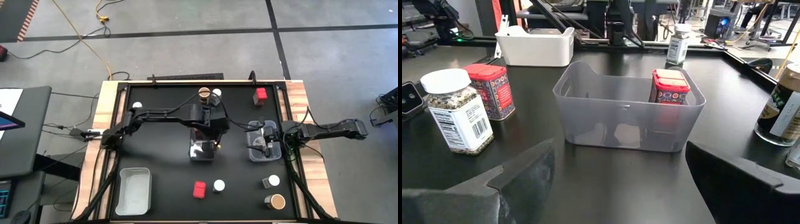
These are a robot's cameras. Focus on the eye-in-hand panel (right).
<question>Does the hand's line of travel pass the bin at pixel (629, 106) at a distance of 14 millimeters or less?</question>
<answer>No</answer>
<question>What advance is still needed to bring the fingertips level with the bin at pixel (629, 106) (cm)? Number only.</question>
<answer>14.9</answer>
